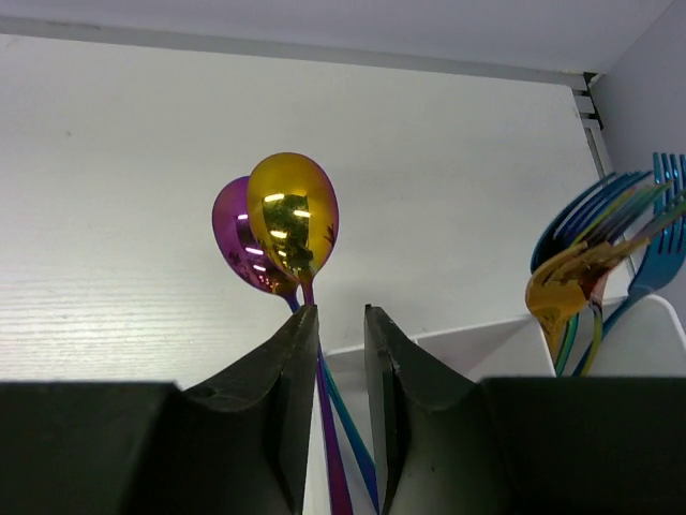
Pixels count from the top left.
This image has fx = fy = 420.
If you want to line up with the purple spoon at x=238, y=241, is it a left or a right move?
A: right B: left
B
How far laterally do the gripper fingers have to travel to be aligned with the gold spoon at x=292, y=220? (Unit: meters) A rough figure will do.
left by 0.02 m
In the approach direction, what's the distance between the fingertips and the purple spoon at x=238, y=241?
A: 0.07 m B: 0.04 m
B
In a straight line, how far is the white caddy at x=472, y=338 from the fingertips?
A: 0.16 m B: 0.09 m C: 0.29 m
B
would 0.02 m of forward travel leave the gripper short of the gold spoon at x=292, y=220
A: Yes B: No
A
